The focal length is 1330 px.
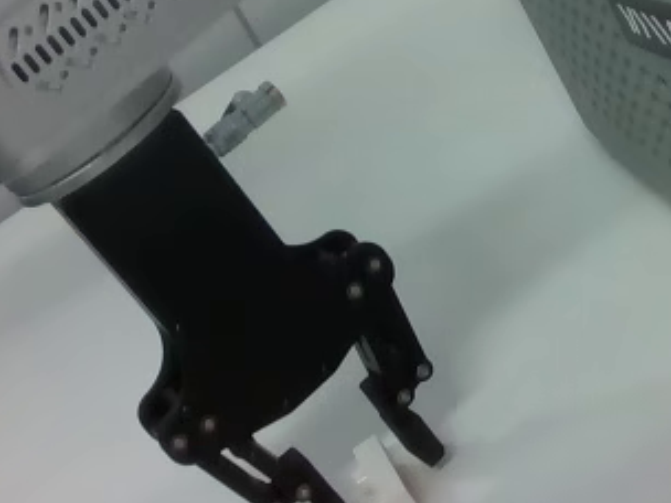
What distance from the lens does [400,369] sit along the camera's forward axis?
0.421m

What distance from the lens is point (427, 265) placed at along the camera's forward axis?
53.8 cm

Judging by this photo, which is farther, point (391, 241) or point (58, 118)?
point (391, 241)

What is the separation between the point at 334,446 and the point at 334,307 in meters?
0.105

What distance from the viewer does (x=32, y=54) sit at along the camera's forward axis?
0.304 metres

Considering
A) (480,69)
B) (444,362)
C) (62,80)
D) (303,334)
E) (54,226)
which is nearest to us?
(62,80)

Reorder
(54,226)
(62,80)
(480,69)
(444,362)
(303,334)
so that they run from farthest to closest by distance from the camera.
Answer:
(54,226) > (480,69) > (444,362) > (303,334) > (62,80)

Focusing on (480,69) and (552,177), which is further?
(480,69)

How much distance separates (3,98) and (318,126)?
0.385m

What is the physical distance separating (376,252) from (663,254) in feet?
0.397

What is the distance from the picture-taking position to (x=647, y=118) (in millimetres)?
435

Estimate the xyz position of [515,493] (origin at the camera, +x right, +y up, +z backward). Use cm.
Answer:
(5.6, -7.5, -41.8)

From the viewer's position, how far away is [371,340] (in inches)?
16.16

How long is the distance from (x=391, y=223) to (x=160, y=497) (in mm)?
152

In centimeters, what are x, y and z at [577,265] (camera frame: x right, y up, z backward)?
(8.9, -0.5, -48.7)

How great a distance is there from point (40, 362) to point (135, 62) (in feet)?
1.167

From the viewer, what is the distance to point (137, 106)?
1.093ft

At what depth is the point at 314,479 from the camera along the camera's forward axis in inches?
16.54

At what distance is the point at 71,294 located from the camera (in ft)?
2.243

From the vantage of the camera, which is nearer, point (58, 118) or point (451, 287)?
point (58, 118)

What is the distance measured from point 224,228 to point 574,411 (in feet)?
0.453

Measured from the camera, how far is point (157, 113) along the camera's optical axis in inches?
13.44

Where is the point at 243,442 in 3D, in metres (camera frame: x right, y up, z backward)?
(-0.026, -0.055, -0.393)
